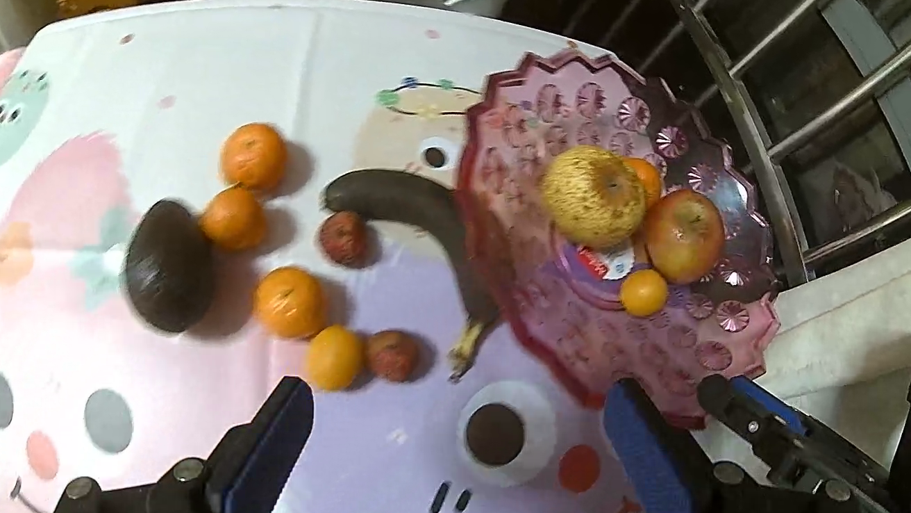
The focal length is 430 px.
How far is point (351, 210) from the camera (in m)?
0.25
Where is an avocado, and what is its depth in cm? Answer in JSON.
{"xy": [169, 261], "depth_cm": 18.1}
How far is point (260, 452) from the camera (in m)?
0.08
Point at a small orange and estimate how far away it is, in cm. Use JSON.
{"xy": [288, 302], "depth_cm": 20.9}
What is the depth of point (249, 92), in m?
0.28
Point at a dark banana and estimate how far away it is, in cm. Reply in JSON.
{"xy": [396, 196], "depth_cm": 25.6}
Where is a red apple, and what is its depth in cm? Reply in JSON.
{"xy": [685, 236], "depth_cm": 26.7}
